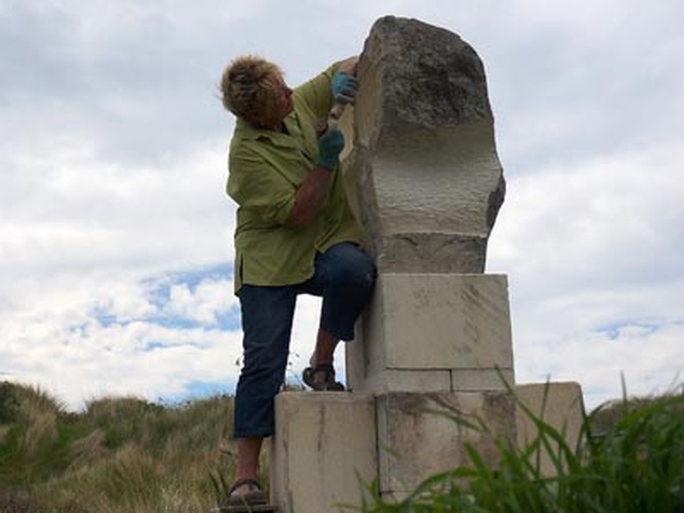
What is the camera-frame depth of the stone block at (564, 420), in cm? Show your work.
Opposite edges: (549, 382), (549, 477)
Real span across the view ≈ 38.2 cm
Apparent span = 477 - 382 = 95 px
Focal length ≈ 930 px
Depth = focal length * real span / apparent span = 930 * 38.2 / 95 = 374.0 cm
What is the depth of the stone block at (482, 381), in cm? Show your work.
Opposite edges: (451, 380), (514, 380)
Real span across the view ≈ 24.4 cm
Apparent span = 514 - 451 = 63 px
Depth = focal length * real span / apparent span = 930 * 24.4 / 63 = 360.2 cm
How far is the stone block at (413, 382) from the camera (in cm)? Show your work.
Opposite edges: (365, 381), (450, 379)
Real span across the view ≈ 32.7 cm
Apparent span = sqrt((450 - 365)^2 + (381 - 379)^2) = 85 px
Depth = focal length * real span / apparent span = 930 * 32.7 / 85 = 357.8 cm
